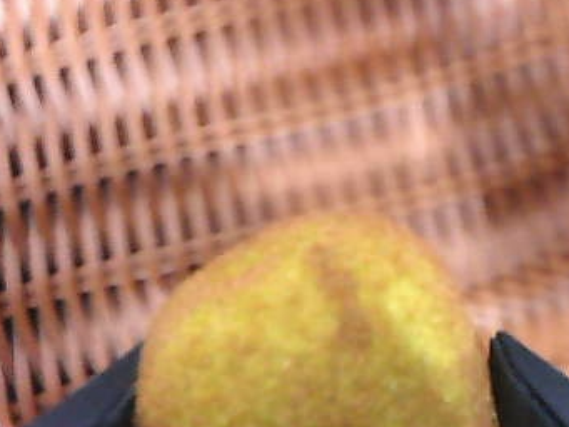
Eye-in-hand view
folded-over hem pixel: Not in view.
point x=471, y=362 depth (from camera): 106 millimetres.
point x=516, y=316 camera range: 161 millimetres.
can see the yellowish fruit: YES.
